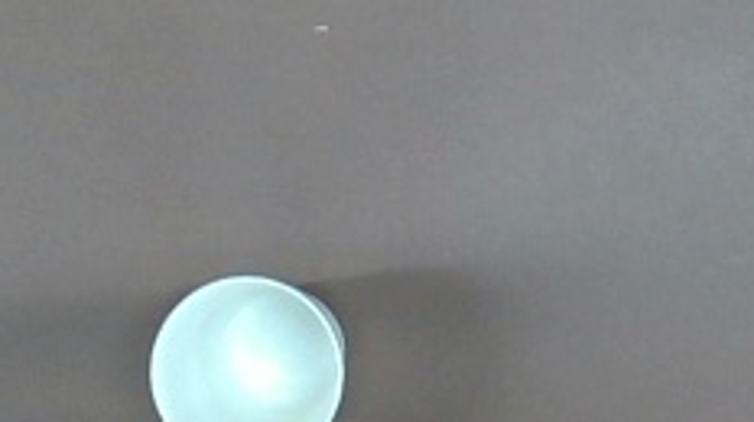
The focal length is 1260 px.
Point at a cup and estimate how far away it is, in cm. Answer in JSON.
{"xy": [248, 358], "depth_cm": 55.8}
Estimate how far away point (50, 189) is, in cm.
57.0
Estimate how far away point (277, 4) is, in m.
0.564
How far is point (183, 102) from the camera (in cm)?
56.7
